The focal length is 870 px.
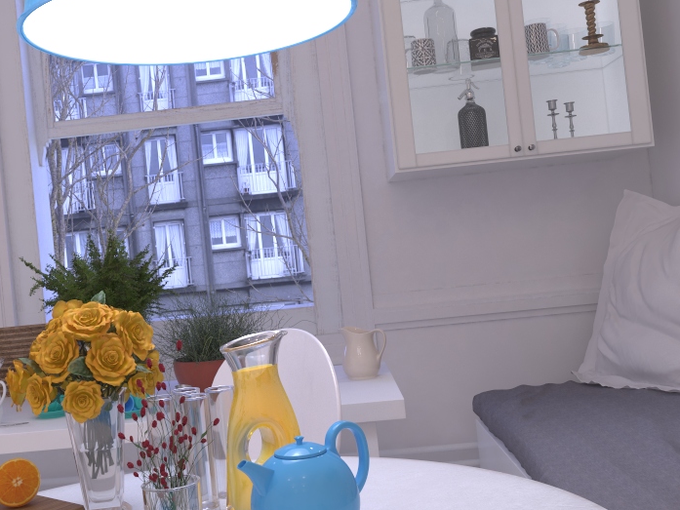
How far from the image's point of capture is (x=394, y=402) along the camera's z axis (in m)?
2.19

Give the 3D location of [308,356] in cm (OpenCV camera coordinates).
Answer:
(-7, 22, 187)

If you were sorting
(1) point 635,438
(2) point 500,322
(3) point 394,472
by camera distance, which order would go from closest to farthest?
(3) point 394,472 < (1) point 635,438 < (2) point 500,322

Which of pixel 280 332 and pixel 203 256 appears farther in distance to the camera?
pixel 203 256

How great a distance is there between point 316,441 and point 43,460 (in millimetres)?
1759

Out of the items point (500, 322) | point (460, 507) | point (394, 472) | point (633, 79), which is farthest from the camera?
point (500, 322)

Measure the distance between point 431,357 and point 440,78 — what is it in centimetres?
103

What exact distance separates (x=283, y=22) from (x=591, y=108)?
57.6 inches

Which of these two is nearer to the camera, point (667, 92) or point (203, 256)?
point (667, 92)

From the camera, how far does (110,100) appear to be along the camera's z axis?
10.9ft

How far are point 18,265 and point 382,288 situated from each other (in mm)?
1384

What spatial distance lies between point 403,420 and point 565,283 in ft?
2.53

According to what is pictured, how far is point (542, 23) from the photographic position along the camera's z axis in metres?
2.81

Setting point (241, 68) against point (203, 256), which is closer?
point (241, 68)

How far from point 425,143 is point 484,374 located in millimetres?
926

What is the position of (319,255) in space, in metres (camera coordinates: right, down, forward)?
(-0.08, 0.00, 3.24)

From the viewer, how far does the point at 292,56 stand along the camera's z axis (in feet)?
10.6

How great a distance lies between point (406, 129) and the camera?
2805mm

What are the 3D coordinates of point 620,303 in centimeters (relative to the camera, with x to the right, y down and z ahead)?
(92, 16, 291)

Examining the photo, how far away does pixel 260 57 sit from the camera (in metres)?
3.34

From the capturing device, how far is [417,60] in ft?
9.20

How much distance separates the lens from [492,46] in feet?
9.21

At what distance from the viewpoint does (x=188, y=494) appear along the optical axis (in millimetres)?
1067
